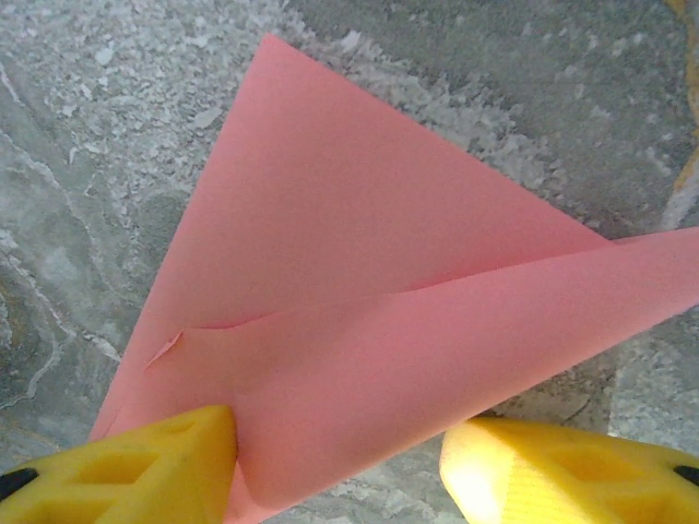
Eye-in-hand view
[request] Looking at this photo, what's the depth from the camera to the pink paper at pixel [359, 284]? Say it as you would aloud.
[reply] eight centimetres
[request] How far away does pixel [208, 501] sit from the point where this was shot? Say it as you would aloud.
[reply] eight centimetres
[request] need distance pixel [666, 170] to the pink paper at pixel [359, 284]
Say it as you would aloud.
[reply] five centimetres
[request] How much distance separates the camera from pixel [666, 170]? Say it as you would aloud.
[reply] seven centimetres
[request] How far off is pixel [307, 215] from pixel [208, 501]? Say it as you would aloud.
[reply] six centimetres
